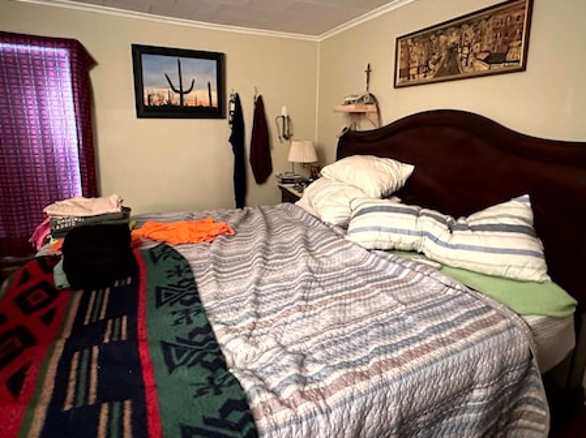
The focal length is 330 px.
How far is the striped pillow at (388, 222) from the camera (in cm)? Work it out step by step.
Edges: (347, 228), (421, 227)
Real span ≈ 38.5 cm
Apparent span = √((421 − 347)² + (228 − 227)²) = 74 px
Depth = focal length × real span ÷ apparent span = 330 × 38.5 ÷ 74 = 171.7 cm
